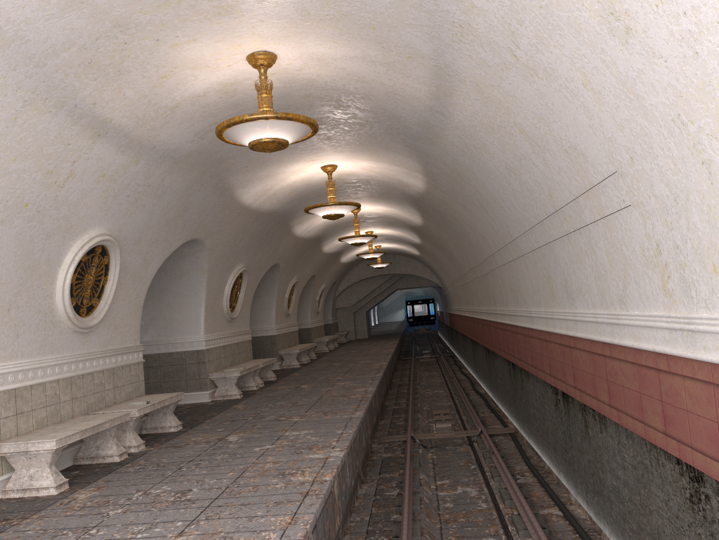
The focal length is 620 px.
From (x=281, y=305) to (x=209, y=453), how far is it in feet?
37.8

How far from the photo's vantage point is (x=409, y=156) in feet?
30.7

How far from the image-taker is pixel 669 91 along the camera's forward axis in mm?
3053

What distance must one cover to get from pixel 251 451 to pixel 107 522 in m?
2.25

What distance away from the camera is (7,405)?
6.00 m

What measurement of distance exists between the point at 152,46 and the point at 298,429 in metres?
4.77

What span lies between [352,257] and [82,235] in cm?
1976

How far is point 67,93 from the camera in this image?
17.6 feet

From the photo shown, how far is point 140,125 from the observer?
6.58m

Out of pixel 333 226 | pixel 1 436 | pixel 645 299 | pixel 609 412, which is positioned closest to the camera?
pixel 645 299

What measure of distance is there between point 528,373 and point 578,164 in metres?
5.87

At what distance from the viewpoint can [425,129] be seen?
24.8 feet

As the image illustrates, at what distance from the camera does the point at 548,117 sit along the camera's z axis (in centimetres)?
468

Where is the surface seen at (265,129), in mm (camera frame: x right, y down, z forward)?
(-883, -1309, 5821)

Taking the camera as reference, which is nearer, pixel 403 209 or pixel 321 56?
pixel 321 56

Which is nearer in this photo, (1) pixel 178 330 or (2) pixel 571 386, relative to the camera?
(2) pixel 571 386

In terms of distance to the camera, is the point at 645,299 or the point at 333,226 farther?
the point at 333,226

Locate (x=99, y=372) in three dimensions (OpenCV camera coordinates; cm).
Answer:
(-325, 128, 778)

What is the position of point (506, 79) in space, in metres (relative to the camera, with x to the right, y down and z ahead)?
(1.13, -1.46, 4.78)

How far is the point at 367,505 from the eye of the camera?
310 inches

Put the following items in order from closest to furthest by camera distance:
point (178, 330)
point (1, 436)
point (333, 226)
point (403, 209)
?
point (1, 436) < point (178, 330) < point (403, 209) < point (333, 226)

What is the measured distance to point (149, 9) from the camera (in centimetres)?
492

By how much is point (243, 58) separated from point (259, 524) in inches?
168
